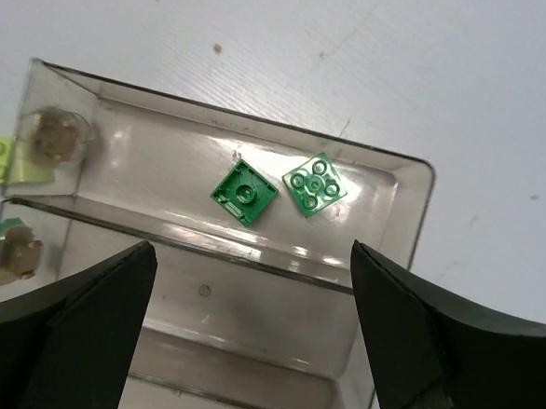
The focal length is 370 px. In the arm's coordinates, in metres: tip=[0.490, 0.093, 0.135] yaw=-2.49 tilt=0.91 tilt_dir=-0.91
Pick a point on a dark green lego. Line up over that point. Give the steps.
Dark green lego: at (243, 193)
Spot straight below the gripper: (261, 237)
Error right in the picture ≈ -0.011 m
Error up in the picture ≈ 0.030 m
Picture right, in the arm's axes = (cos(yaw), sin(yaw)) = (cos(-2.49), sin(-2.49)) = (-0.795, -0.606)
Picture up, in the arm's axes = (-sin(yaw), cos(yaw)) = (0.606, -0.795)
Move = error right * picture right + error up * picture up = -0.011 * (-0.795, -0.606) + 0.030 * (0.606, -0.795) = (0.027, -0.017) m
Goal = tip + move = (0.490, 0.093) + (0.027, -0.017) = (0.517, 0.076) m
Distance to move = sqrt(0.027^2 + (-0.017)^2) = 0.032 m
Lined up already (within 0.02 m)? 0.032 >= 0.02, so no
